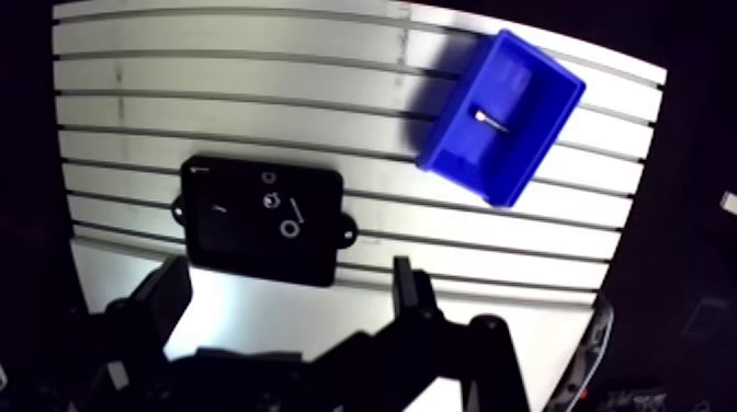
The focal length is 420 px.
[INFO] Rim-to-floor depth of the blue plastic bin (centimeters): 7.3
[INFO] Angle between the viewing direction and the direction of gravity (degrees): 23
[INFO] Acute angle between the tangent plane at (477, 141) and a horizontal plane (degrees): 1
